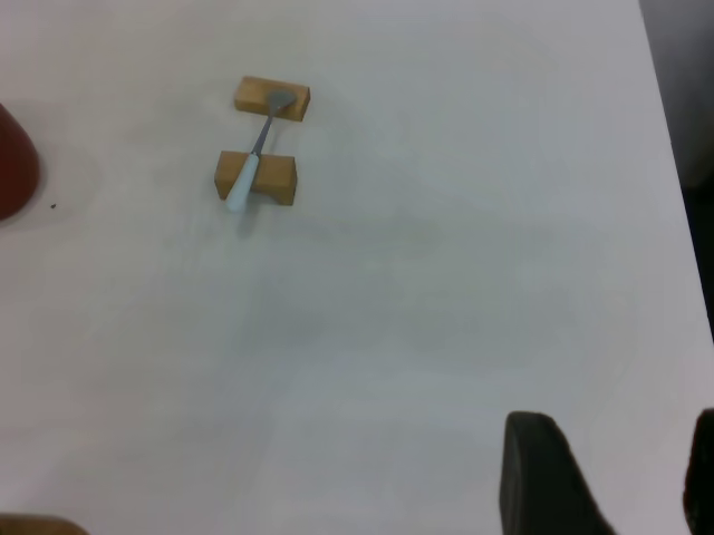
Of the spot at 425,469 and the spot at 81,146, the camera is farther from the spot at 81,146.
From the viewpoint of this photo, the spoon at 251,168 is 54.2 centimetres away.
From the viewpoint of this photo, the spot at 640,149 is 60.2 centimetres away.
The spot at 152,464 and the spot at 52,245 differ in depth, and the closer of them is the spot at 152,464.
